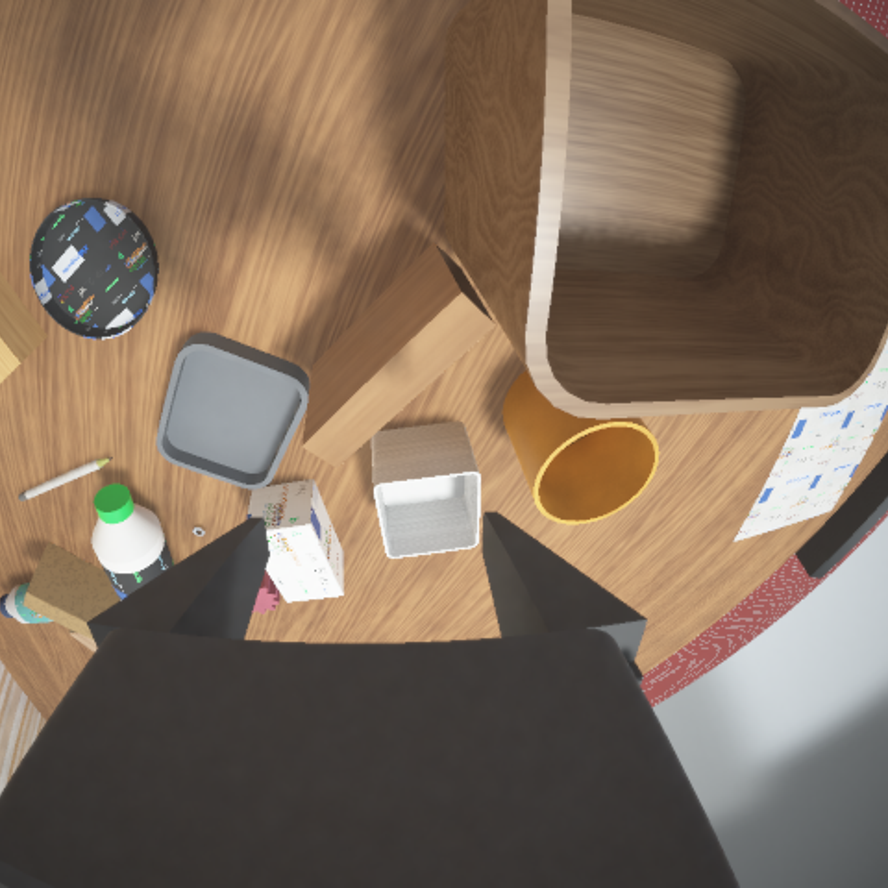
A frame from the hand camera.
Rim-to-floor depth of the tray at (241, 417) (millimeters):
12
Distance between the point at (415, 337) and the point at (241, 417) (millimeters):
159
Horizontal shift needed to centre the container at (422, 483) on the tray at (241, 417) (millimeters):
144
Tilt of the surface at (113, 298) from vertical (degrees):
90
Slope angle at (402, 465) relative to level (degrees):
90
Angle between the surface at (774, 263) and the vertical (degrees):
0
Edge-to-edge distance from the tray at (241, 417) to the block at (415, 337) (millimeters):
7
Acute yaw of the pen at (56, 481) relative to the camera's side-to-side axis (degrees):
15
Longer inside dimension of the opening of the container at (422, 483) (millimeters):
73
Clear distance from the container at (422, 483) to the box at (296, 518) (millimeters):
46
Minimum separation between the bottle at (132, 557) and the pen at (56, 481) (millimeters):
16
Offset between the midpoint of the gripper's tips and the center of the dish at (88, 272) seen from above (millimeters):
169
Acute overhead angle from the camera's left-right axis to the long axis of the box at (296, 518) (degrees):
84
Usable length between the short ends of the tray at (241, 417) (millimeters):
94
